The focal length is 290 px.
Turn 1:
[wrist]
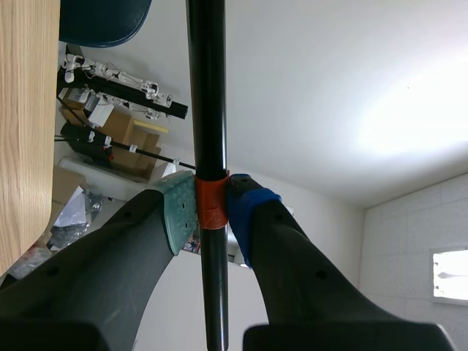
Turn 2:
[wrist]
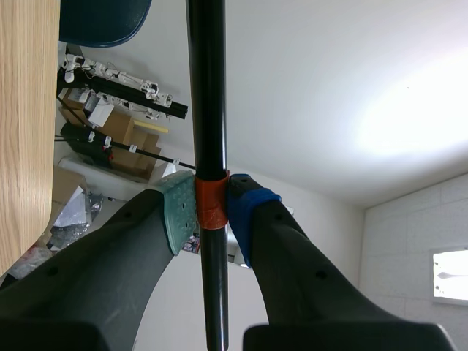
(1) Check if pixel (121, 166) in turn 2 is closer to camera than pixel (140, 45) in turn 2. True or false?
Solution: False.
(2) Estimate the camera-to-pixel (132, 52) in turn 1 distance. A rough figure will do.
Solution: 1.5 metres.
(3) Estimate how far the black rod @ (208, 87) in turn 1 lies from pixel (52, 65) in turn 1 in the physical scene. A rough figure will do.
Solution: 0.4 metres.
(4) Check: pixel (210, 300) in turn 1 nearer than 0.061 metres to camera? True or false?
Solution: False.
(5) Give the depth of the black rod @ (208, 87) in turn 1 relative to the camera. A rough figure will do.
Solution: 0.1 metres.
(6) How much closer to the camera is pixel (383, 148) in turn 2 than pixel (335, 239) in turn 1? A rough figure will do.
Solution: 0.8 metres.
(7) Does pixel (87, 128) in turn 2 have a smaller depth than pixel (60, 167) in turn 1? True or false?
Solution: True.
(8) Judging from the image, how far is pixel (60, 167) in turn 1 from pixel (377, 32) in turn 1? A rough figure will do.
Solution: 2.0 metres.
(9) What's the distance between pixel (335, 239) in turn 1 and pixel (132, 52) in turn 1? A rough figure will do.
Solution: 2.2 metres.
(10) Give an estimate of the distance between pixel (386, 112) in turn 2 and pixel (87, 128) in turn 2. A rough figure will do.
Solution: 1.7 metres.
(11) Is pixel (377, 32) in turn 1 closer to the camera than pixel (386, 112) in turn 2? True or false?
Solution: True.
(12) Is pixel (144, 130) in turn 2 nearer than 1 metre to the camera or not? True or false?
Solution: False.
